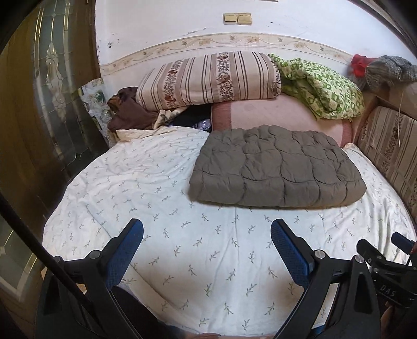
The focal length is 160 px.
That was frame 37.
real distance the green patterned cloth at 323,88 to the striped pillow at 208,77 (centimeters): 57
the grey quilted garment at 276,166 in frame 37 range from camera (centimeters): 38
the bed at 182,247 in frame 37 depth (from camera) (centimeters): 33
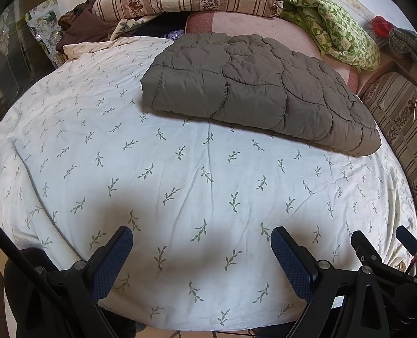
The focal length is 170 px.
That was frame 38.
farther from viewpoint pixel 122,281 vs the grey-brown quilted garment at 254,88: grey-brown quilted garment at 254,88
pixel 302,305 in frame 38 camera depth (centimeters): 15
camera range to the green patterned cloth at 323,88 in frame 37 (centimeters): 52
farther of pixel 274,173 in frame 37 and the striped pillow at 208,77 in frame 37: striped pillow at 208,77 in frame 37
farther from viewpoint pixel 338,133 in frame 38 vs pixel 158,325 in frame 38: pixel 338,133 in frame 38
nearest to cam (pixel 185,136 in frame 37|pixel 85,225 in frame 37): pixel 85,225 in frame 37
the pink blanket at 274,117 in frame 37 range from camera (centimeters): 72
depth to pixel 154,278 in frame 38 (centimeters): 16
